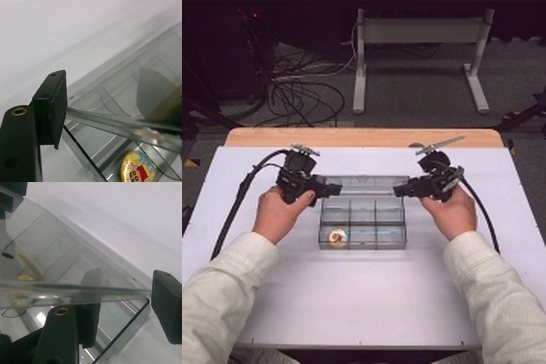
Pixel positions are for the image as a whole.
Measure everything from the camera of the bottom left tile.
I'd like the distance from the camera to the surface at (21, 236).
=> About 29.5 cm from the camera.
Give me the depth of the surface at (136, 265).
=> The depth is 19.6 cm.
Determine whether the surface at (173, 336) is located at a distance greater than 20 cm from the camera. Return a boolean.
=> False
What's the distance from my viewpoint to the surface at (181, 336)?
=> It's roughly 7.3 cm from the lens.
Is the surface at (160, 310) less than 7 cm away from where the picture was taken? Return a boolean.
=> False
